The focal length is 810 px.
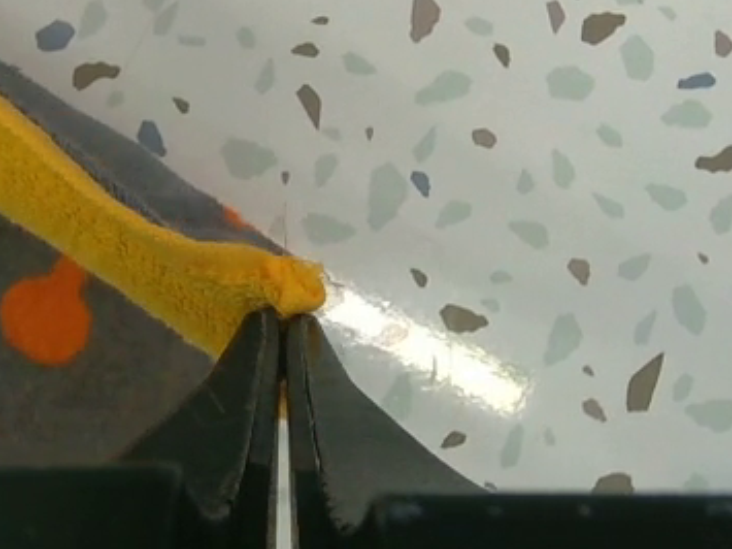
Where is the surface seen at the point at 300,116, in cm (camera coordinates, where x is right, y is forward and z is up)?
(-2.7, 32.3, 6.4)

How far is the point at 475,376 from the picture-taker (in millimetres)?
332

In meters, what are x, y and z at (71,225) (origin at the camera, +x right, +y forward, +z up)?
(-0.059, 0.158, 0.010)

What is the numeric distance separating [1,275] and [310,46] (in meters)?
0.153

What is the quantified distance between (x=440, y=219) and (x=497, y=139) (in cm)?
4.1

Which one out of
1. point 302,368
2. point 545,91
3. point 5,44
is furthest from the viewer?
point 545,91

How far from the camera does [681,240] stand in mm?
345

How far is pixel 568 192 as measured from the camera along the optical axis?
1.110 feet

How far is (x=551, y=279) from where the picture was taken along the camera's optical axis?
0.337m

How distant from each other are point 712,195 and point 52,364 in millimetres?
276

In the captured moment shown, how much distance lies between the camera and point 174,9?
1.040 ft

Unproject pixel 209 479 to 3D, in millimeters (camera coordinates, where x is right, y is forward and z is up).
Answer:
(-15, 75, -19)

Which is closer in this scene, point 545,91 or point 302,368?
point 302,368

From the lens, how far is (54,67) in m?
0.310

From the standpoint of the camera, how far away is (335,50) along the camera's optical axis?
326 mm

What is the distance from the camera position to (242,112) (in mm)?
320

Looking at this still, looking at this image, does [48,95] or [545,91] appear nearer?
[48,95]

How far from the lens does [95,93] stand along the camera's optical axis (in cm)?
31.2

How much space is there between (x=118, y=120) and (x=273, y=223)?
0.243ft

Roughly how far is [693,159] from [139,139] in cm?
22.8

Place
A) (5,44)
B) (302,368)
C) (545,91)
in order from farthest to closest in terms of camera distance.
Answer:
1. (545,91)
2. (5,44)
3. (302,368)

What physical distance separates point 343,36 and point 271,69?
32 millimetres
